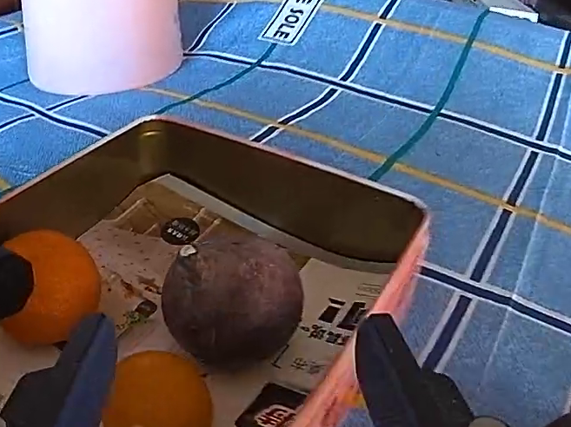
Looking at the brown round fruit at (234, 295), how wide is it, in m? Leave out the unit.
0.048
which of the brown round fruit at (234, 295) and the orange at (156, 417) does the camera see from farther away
brown round fruit
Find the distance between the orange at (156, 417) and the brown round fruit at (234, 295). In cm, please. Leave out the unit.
4.6
